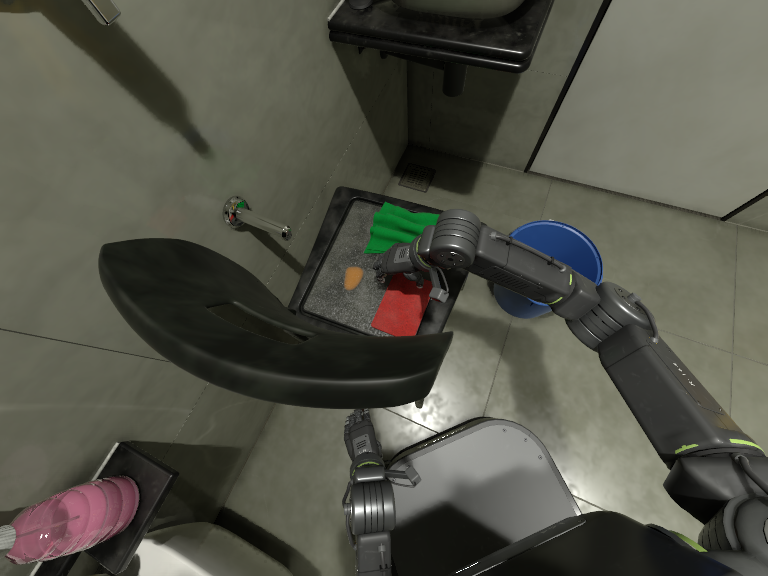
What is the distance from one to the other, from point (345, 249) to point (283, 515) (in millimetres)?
847

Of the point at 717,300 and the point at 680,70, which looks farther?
the point at 717,300

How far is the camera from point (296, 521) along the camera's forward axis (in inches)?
36.41

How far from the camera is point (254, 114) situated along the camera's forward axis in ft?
1.82

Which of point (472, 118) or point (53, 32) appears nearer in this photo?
point (53, 32)

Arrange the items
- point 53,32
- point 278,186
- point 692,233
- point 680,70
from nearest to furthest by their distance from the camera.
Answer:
point 53,32, point 278,186, point 680,70, point 692,233

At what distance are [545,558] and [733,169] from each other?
1372mm

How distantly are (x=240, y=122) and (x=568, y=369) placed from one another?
1.15 metres

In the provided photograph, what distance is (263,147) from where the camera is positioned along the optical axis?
0.60 m

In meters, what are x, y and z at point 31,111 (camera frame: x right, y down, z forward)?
(-0.353, -0.177, 0.302)

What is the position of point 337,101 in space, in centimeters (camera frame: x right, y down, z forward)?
(-12.1, -48.6, 78.7)

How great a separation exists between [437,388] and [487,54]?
0.91 meters

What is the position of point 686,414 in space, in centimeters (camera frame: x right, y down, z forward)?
(34.1, 14.3, 34.0)

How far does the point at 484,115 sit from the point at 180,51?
42.26 inches

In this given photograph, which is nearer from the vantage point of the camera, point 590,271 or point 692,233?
point 590,271

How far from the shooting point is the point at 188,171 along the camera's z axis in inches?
18.71

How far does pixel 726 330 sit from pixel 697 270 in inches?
8.81

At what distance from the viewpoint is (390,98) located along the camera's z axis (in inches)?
42.79

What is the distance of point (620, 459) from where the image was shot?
35.82 inches

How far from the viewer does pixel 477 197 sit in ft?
4.28

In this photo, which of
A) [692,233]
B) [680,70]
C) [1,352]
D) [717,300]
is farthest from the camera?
[692,233]

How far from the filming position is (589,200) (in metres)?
1.25

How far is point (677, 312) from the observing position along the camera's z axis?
1053mm
